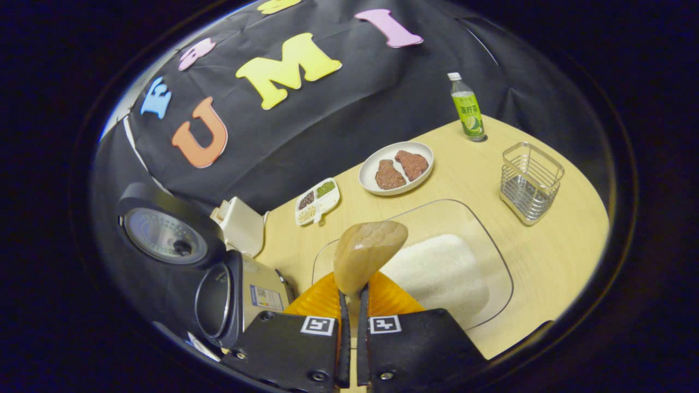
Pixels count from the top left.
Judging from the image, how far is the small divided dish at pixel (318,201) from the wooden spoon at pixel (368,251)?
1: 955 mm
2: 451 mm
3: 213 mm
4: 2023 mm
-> 2
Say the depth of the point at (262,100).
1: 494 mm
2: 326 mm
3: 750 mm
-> 1
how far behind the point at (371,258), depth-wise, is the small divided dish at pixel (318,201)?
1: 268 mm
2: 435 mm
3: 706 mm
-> 2
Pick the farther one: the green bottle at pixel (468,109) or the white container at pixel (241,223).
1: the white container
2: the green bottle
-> 1
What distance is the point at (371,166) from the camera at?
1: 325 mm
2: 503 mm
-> 2
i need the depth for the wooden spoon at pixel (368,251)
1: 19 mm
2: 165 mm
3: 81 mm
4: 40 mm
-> 3
